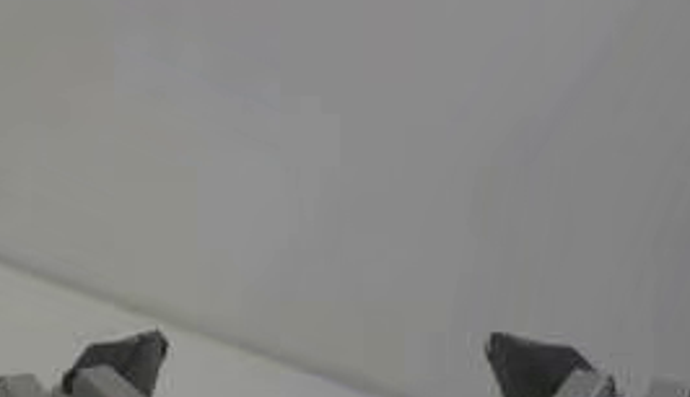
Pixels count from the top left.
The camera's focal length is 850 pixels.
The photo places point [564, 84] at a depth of 498 mm.
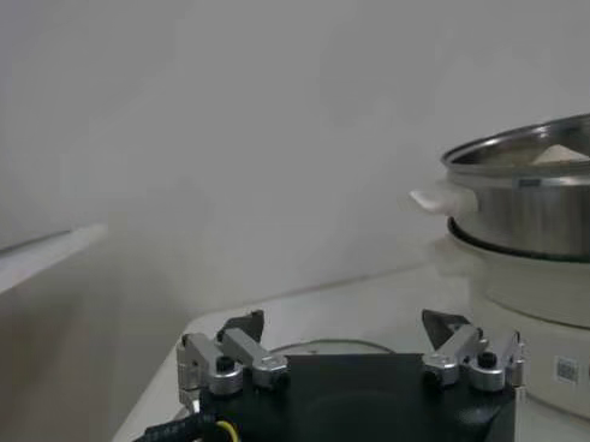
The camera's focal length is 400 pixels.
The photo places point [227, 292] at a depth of 728 mm.
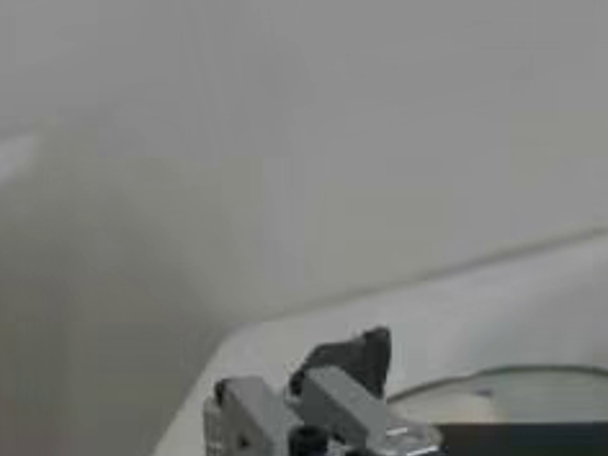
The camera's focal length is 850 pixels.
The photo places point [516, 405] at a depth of 496 mm.
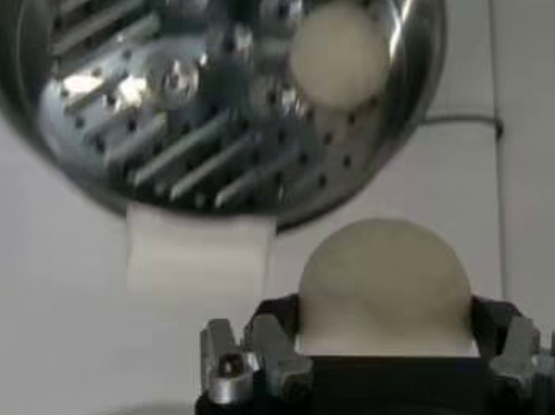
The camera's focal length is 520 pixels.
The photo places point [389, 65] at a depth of 372 mm.
